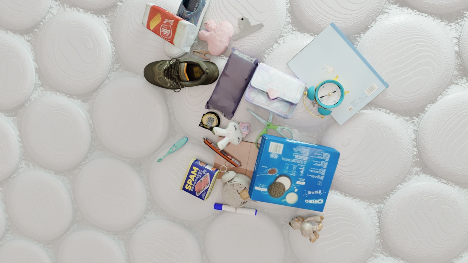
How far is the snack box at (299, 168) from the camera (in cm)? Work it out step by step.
Edge pixels: (254, 165), (332, 181)
Real size ≈ 23.9 cm
Size in pixels = √((332 − 254)² + (181 − 165)²) = 80 px
Focal length ≈ 340 px
Distance from the camera = focal length × real size / size in pixels = 340 × 23.9 / 80 = 101.6 cm
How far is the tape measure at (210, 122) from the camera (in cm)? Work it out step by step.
Edge pixels: (201, 117), (219, 124)
Real size ≈ 6.2 cm
Size in pixels = √((219 − 201)² + (124 − 117)²) = 19 px
Distance from the camera = focal length × real size / size in pixels = 340 × 6.2 / 19 = 110.9 cm
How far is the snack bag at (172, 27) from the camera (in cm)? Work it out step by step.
Edge pixels: (143, 14), (194, 41)
Real size ≈ 16.6 cm
Size in pixels = √((194 − 143)² + (41 − 14)²) = 58 px
Distance from the camera = focal length × real size / size in pixels = 340 × 16.6 / 58 = 97.3 cm
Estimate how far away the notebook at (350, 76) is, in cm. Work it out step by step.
Edge pixels: (306, 45), (362, 107)
Real size ≈ 25.2 cm
Size in pixels = √((362 − 306)² + (107 − 45)²) = 84 px
Distance from the camera = focal length × real size / size in pixels = 340 × 25.2 / 84 = 102.0 cm
